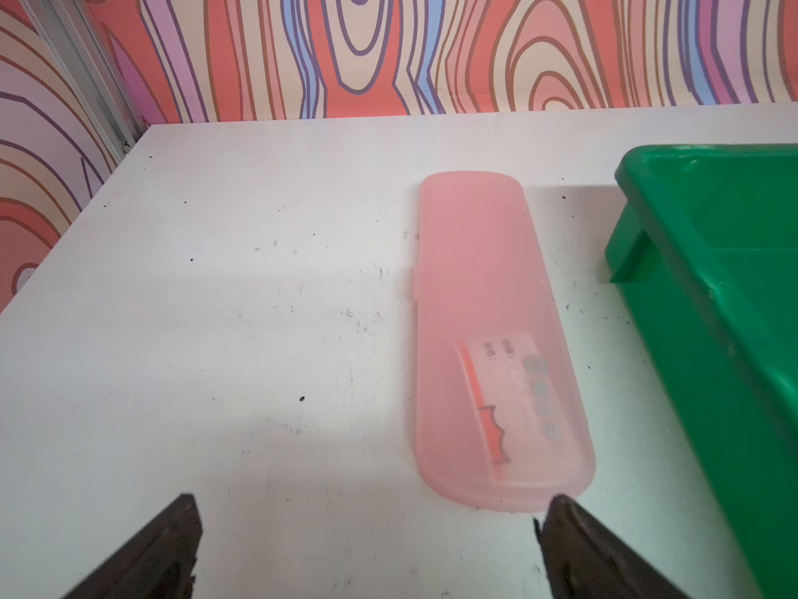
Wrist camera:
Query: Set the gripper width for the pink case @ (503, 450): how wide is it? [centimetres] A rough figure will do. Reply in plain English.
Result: To fit around the pink case @ (503, 450), the fingers should spread 7 centimetres.
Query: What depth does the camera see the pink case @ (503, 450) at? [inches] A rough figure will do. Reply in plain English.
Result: From where the picture was taken, the pink case @ (503, 450) is about 6 inches away.
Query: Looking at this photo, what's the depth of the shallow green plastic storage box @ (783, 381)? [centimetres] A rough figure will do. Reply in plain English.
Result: The shallow green plastic storage box @ (783, 381) appears at a camera distance of 11 centimetres.
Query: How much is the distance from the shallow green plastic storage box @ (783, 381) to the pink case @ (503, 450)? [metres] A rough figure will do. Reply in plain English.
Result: As the crow flies, the shallow green plastic storage box @ (783, 381) to the pink case @ (503, 450) is 0.09 metres.
